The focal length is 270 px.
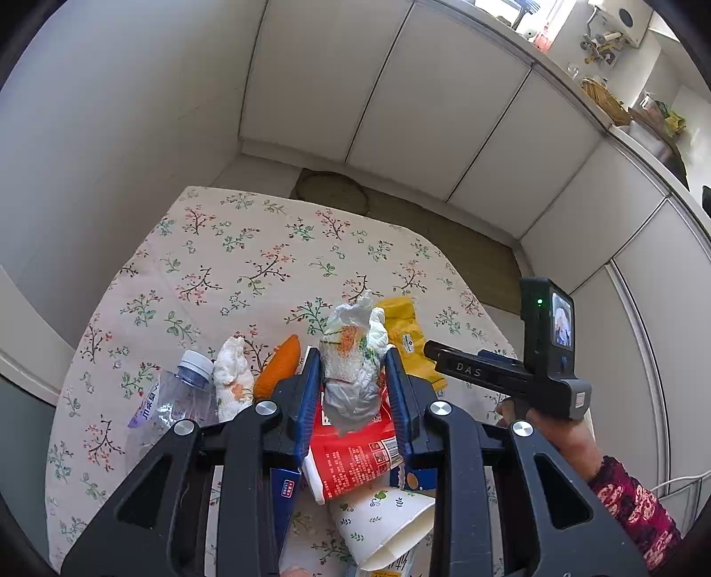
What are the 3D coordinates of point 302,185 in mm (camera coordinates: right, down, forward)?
(-178, -359, 877)

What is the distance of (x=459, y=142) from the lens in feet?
2.503

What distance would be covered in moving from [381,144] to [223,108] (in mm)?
514

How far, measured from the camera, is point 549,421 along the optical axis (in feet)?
0.474

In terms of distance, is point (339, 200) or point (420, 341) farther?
point (339, 200)

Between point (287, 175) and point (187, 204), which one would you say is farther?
point (287, 175)

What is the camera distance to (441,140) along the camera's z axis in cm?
76.6

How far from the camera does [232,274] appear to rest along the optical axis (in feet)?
0.998

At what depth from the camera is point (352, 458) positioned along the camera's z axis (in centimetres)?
19.1

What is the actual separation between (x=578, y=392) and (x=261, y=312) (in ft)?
1.005

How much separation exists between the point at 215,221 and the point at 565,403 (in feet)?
1.424

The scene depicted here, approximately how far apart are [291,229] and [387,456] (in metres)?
0.304

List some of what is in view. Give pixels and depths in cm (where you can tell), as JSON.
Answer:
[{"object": "red snack wrapper", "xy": [351, 457], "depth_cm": 19.2}, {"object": "floral paper cup", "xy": [382, 524], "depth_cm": 15.1}, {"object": "crumpled white tissue", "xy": [351, 351], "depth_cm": 11.4}, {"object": "plastic bottle", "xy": [169, 400], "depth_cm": 18.3}, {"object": "floral table", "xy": [249, 266], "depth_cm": 31.7}, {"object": "patterned sleeve", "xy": [631, 502]}]

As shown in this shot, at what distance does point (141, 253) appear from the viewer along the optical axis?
0.274 m

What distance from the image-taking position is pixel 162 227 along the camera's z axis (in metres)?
0.302

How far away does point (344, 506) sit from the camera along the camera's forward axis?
7.18 inches

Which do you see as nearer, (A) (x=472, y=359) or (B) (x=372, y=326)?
(B) (x=372, y=326)

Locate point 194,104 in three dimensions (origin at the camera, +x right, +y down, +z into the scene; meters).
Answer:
(-0.377, -0.437, 0.452)
